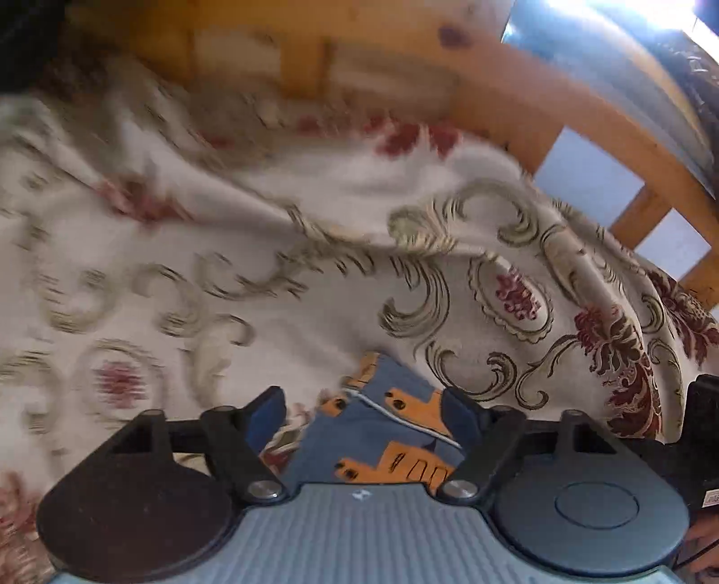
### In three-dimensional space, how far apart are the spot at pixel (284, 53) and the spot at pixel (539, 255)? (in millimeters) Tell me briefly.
Around 330 mm.

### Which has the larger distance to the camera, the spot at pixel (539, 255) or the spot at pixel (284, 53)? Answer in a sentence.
The spot at pixel (284, 53) sits farther back.

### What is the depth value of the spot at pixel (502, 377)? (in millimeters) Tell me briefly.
Estimated at 212 mm.

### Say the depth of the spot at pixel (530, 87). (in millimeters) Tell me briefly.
Looks like 238 mm.

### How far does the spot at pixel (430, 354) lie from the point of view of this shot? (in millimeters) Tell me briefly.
About 225 mm from the camera.

